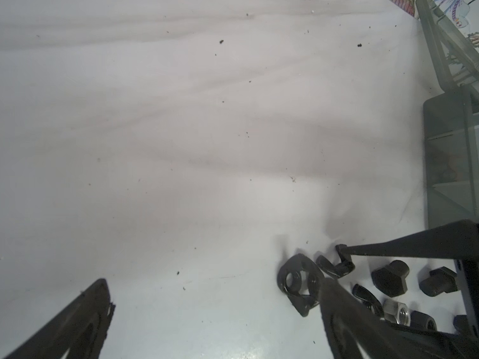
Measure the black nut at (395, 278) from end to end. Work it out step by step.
Physical size ≈ 3.4 cm
Edge pixels: (377, 288), (409, 272)
Apparent size = √((409 - 377)² + (288 - 272)²) = 36 px
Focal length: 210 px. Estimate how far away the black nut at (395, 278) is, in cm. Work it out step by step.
Depth = focal length × physical size / apparent size = 210 × 3.4 / 36 = 19.8 cm
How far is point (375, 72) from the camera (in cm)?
27.9
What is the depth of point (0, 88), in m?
0.113
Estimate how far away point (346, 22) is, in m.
0.267
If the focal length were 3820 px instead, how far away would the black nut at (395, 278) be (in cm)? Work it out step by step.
Depth = focal length × physical size / apparent size = 3820 × 3.4 / 36 = 360.8 cm
